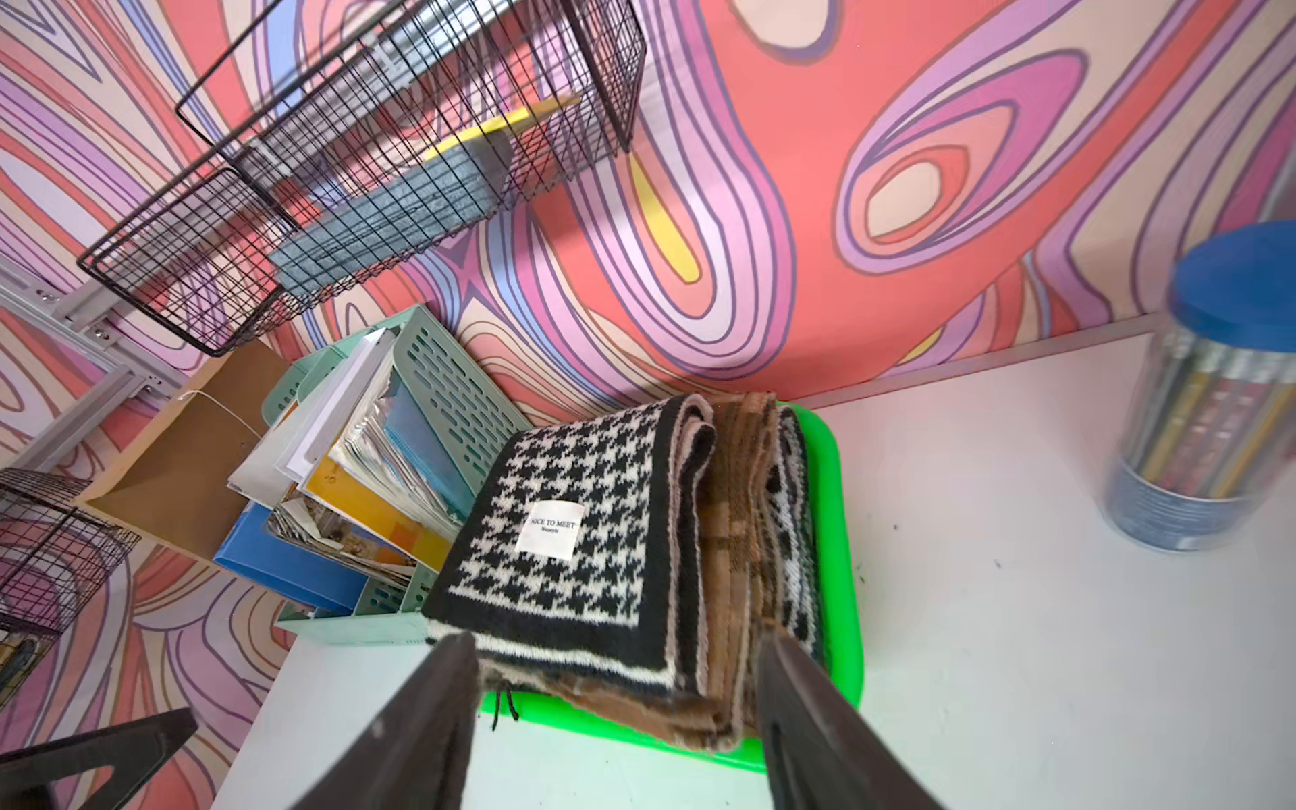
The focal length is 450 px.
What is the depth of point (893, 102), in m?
0.35
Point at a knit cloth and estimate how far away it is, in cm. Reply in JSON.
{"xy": [601, 614], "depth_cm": 28.8}
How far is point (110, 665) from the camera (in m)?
0.57
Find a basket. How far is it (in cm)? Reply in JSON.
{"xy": [461, 102], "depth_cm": 36.5}
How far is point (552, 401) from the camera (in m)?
0.62
